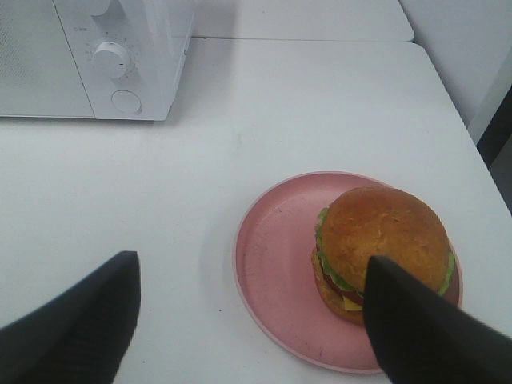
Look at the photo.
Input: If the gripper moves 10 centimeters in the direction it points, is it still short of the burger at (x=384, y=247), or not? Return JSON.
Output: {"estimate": true}
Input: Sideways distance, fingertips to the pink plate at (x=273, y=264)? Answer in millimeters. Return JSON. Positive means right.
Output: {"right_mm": 21}
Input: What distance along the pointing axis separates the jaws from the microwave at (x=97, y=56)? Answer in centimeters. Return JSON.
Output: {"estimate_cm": 35.7}
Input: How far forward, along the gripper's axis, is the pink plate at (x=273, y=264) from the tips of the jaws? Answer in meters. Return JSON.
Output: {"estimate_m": 0.231}
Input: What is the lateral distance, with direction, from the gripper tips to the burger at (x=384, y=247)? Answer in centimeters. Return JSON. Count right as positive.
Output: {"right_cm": 9.2}
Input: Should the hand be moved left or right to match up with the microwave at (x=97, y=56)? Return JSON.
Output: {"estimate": "left"}
